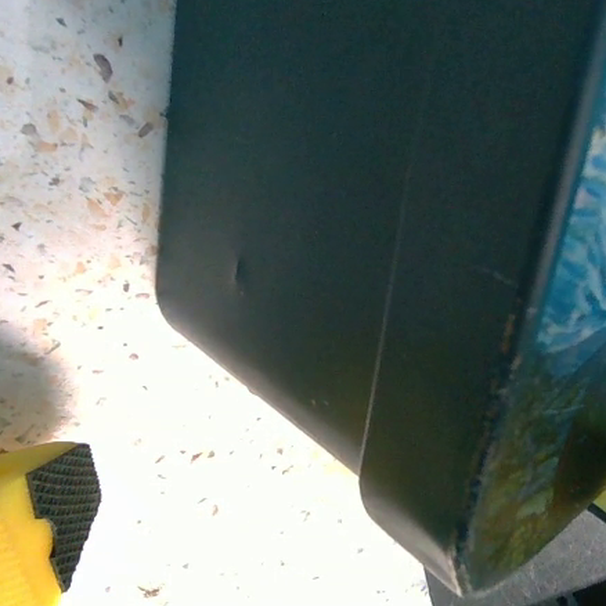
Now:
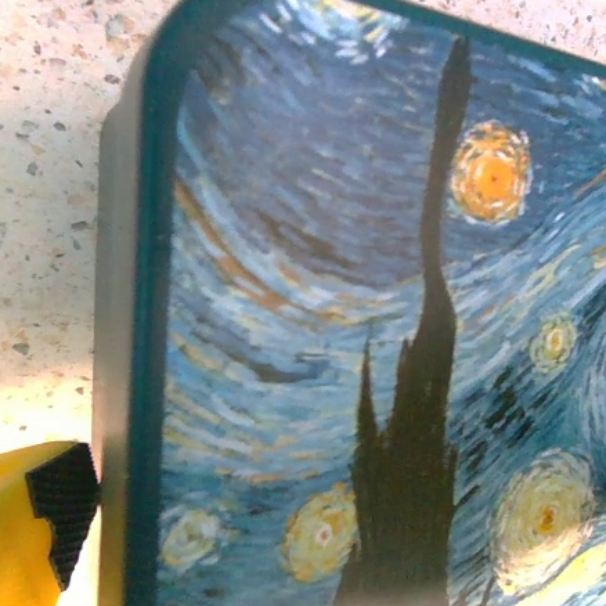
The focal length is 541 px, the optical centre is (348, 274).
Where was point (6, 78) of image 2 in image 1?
[92, 319]
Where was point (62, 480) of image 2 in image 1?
on the gripper
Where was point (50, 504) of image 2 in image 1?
on the gripper
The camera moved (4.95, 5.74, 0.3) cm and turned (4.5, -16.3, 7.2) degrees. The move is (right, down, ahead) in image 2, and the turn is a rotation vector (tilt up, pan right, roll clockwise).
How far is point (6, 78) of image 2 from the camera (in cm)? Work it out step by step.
In image 1: (92, 319)
Lens distortion: small
Without the rotation = (92, 319) rotated by (-4.5, 16.3, -7.2) degrees = (269, 377)
Disparity in y = 377 − 78 = 299 px
Pixels from centre = 377 − 274 = 103 px
Depth = (focal length × move down − pixels from centre × move ahead) ÷ disparity = (541 × 5.74 − 103 × 0.3) ÷ 299 = (3105.34 − 30.9) ÷ 299 = 3074.44 ÷ 299 = 10.3 cm
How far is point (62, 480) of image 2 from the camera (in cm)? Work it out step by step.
In image 1: it moves with the camera, so can't triangulate
Depth ≈ 8.5 cm
